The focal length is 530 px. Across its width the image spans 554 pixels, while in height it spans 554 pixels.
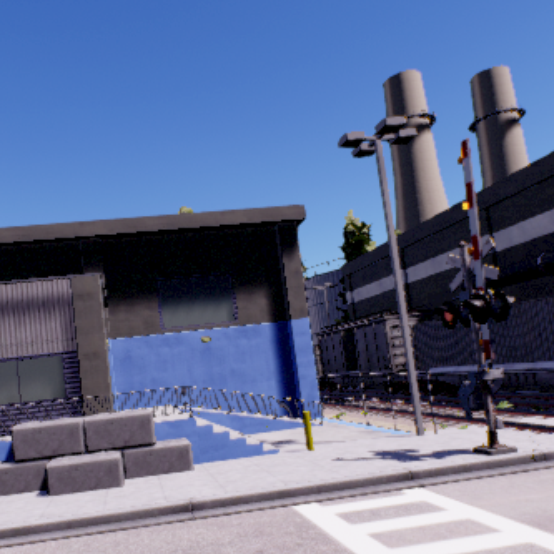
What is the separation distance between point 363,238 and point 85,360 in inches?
1542

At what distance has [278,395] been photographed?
2683cm

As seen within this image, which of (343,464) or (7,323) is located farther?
(7,323)

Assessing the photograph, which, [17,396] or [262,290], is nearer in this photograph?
[17,396]

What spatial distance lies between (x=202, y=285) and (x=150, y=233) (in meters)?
3.66

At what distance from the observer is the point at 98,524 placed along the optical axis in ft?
33.2

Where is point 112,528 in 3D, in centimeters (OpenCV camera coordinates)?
(-331, 508, 985)

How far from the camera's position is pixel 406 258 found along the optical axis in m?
40.1

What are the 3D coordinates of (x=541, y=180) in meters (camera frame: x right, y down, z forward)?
(12.02, -4.26, 28.31)

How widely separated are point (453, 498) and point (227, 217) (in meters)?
18.6

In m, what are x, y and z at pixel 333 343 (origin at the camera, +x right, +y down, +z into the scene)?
(3.86, 5.10, 40.13)

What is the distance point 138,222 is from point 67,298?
30.2 ft

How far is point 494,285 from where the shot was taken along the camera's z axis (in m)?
29.7

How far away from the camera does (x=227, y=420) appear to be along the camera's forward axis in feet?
73.5

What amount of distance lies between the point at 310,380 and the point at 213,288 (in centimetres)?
669

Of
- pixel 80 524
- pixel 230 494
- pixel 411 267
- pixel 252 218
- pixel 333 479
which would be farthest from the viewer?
pixel 411 267

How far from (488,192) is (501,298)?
19.5m

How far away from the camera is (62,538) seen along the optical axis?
9.52 metres

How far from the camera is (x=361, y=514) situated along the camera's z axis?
10.0 metres

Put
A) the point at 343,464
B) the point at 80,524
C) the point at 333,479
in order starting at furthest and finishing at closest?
the point at 343,464, the point at 333,479, the point at 80,524

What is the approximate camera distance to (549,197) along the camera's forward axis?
28.2 m

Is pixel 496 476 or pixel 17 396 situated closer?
pixel 496 476

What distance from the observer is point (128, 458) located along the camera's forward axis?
1407cm
